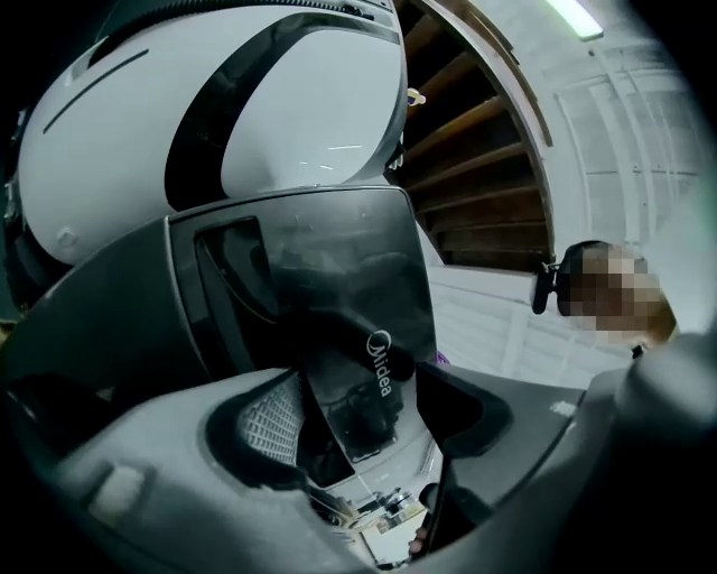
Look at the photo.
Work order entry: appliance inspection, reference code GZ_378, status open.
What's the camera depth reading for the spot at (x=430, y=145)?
101.8 centimetres

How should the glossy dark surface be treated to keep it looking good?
Touch it gently and keep hard or rough things off it so it doesn't get scratched.

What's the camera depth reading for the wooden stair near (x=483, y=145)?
73.4 centimetres

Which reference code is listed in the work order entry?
GZ_378

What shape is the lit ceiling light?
It is a long, straight strip.

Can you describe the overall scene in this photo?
A fisheye view shows a dark, glossy Midea appliance up close, with a large white and black object beside it. Brown steps, pale walls and a bright ceiling light are in the background. A person with a pixelated face and something dark on their head is at the right.

